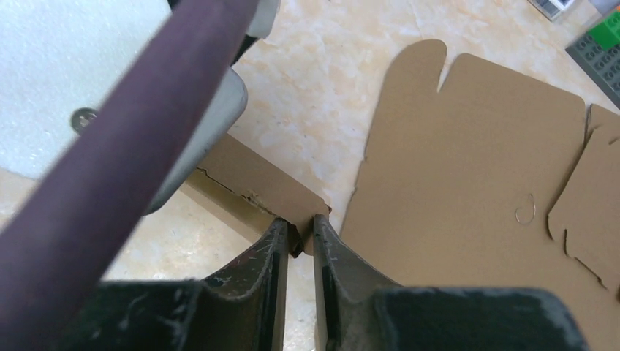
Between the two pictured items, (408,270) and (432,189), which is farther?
(432,189)

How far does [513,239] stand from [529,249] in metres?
0.02

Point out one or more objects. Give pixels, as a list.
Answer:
- blurred purple cable [110, 145]

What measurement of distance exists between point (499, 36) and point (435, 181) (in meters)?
0.21

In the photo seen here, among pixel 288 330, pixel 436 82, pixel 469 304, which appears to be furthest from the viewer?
pixel 436 82

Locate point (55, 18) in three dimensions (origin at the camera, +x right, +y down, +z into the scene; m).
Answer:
(-0.045, -0.028, 0.055)

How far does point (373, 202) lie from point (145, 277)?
207 millimetres

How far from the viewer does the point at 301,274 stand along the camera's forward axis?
27.6 centimetres

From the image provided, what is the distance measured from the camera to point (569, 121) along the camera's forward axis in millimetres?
355

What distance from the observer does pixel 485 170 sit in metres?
0.33

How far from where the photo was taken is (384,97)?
32.6 cm

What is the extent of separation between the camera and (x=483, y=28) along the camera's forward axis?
0.37 meters

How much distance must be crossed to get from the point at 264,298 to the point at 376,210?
0.799 feet

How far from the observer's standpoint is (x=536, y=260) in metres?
0.32

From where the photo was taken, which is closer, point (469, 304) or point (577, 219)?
point (469, 304)

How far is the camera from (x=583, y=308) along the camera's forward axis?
1.024 feet

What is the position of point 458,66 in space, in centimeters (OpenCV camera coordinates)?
(16.5, -12.3, 34.8)

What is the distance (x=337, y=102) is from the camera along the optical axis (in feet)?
1.04
